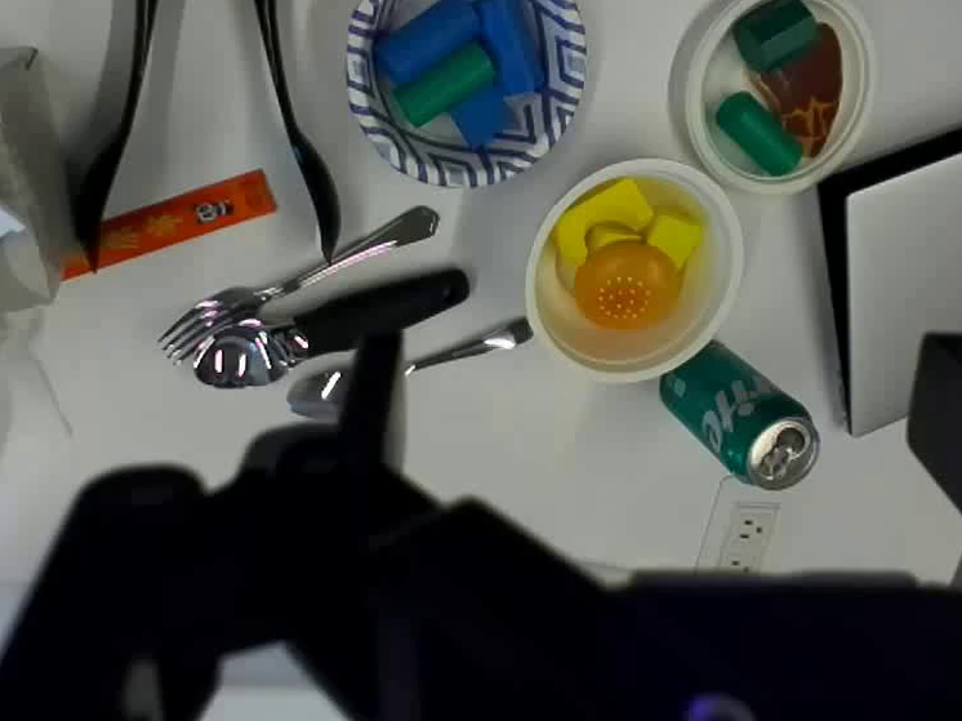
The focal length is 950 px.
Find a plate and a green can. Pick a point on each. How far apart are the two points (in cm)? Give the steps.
Plate: pixel (696, 101), depth ≈ 64.3 cm
Green can: pixel (743, 419), depth ≈ 62.9 cm
Offset across the image ≈ 21.6 cm
Depth offset = 64.3 - 62.9 = 1.4 cm
Total distance = sqrt(offset across the image^2 + depth offset^2) = sqrt(21.6^2 + 1.4^2) = 21.6 cm
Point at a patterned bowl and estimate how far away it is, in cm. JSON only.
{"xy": [569, 39], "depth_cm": 58.3}
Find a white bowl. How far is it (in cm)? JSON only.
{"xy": [729, 258], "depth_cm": 64.0}
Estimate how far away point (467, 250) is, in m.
0.64
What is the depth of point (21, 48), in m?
0.53
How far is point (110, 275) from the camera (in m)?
0.58
